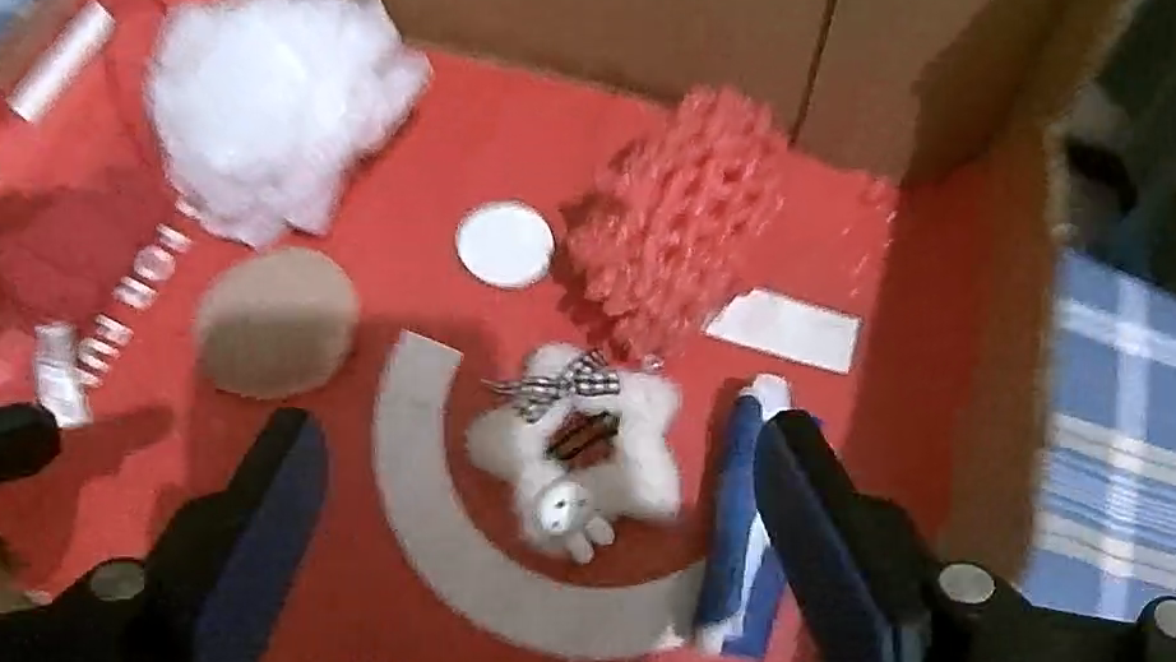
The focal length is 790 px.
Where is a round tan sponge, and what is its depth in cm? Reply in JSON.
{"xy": [276, 327], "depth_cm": 23.9}
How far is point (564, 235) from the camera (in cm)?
26.6
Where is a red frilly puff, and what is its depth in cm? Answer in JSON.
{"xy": [683, 209], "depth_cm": 21.5}
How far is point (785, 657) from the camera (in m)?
0.184
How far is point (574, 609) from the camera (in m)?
0.197
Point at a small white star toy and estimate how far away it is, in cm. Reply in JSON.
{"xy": [579, 452], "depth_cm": 21.3}
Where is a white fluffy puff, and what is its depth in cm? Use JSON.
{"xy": [276, 120], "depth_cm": 23.3}
